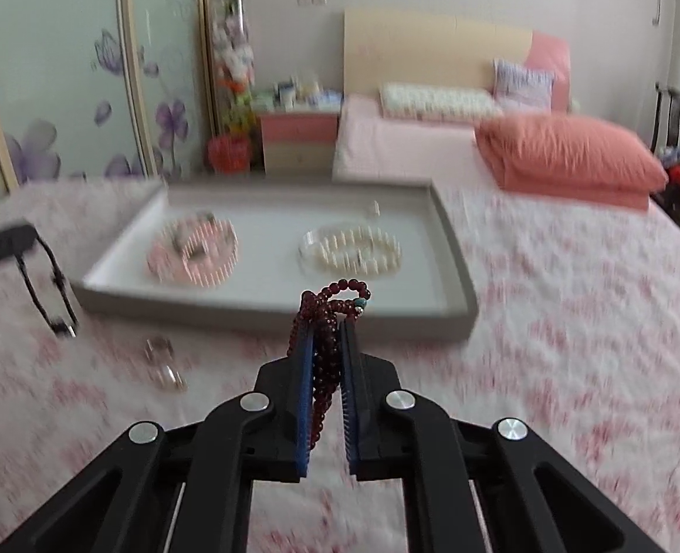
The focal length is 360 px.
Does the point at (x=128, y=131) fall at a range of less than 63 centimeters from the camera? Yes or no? No
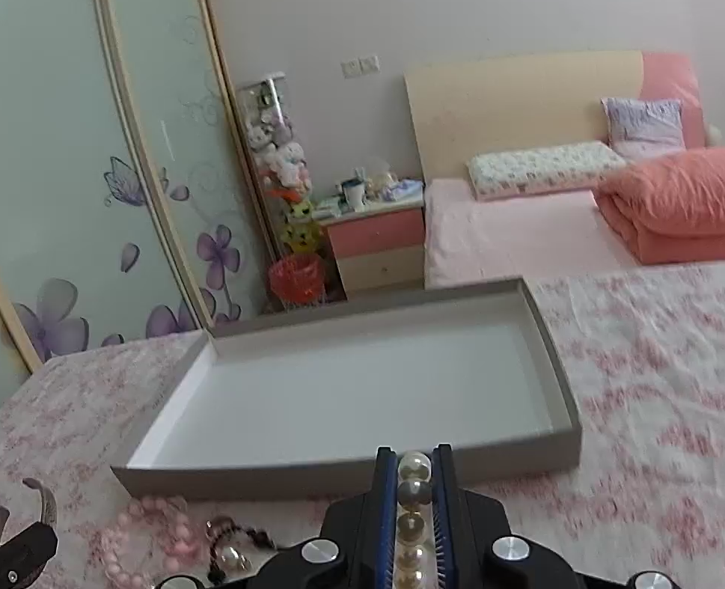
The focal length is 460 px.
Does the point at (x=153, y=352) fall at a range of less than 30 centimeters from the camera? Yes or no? No
